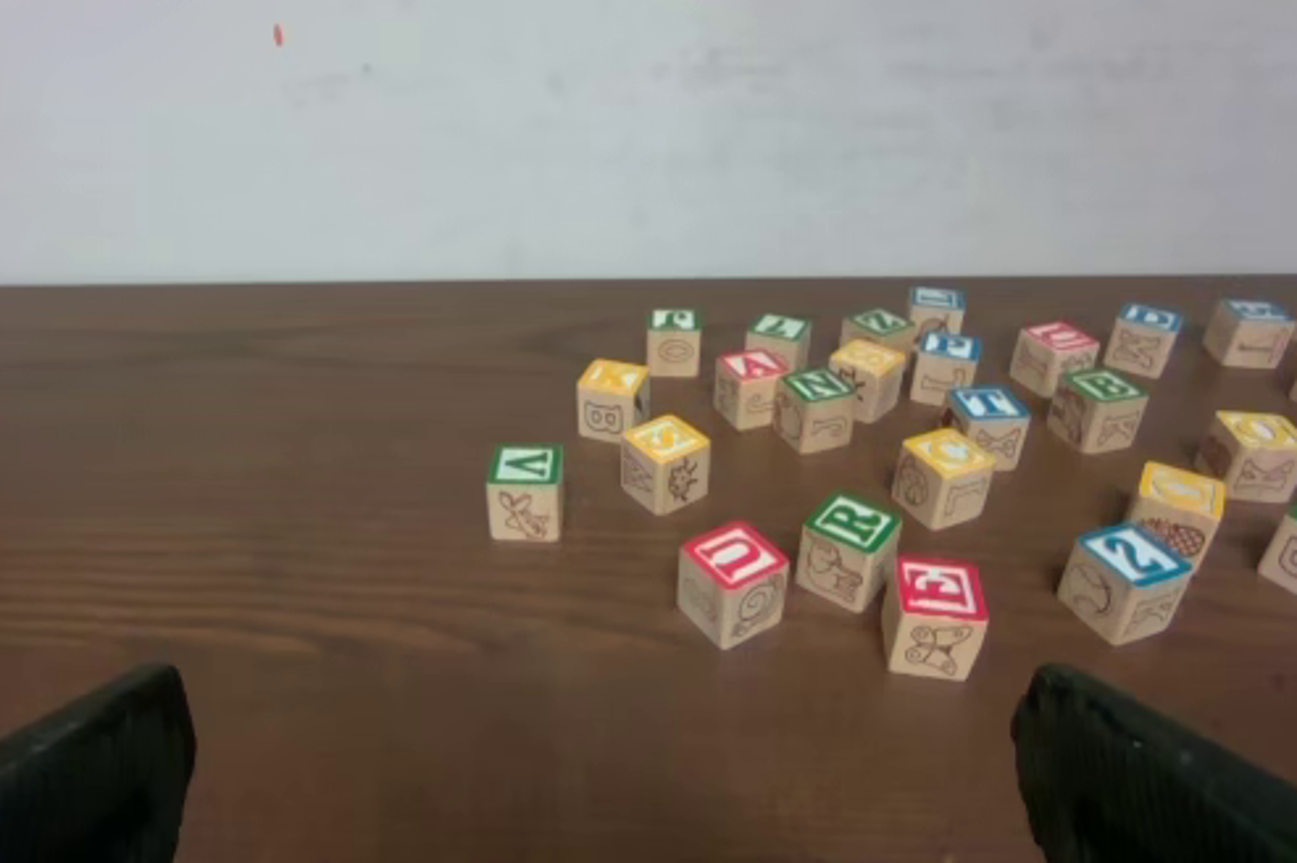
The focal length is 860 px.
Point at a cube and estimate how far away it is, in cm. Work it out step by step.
Pixel: (732, 564)
Edge pixels: (689, 539), (774, 624)
Size in the image = sqrt((774 - 689)^2 + (624 - 539)^2) = 120 px
Physical size: about 4.6 cm
Depth = focal length * physical size / size in the image = 860 * 4.6 / 120 = 33.0 cm
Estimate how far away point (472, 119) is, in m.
0.563
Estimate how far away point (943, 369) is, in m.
0.451
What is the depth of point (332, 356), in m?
0.521
